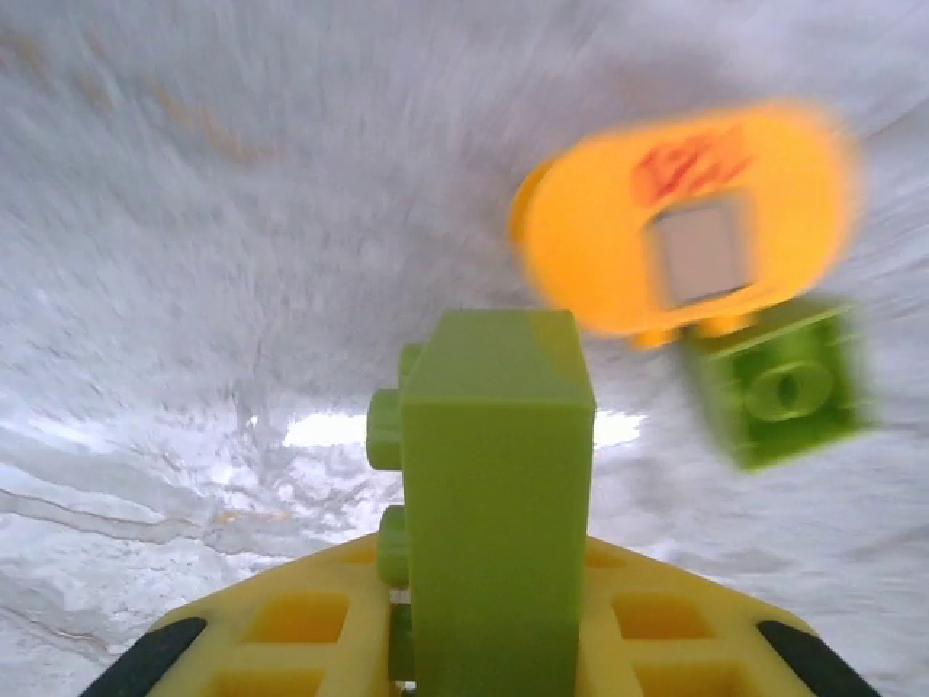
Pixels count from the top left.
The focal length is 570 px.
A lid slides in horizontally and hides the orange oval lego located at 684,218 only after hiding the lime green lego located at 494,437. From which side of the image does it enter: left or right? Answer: Left
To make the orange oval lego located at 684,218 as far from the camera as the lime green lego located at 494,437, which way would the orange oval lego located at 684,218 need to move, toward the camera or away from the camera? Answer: Toward the camera
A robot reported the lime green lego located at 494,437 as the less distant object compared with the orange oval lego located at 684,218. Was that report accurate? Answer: Yes
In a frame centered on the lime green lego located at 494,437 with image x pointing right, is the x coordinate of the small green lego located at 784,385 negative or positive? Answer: Positive
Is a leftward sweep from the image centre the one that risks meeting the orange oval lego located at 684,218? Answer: No
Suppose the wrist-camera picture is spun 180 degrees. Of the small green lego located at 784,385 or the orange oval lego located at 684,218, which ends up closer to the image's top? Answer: The small green lego
